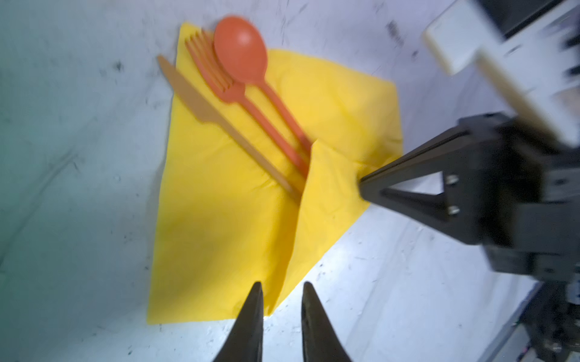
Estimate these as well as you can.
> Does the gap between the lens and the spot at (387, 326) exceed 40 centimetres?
No.
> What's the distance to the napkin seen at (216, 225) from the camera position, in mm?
~144 millimetres.
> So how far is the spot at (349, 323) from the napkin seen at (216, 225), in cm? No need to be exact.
~13 centimetres.
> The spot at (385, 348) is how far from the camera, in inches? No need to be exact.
~7 inches.
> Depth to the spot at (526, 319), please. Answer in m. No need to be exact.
~0.24 metres.
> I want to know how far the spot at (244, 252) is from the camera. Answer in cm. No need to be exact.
~15 centimetres.
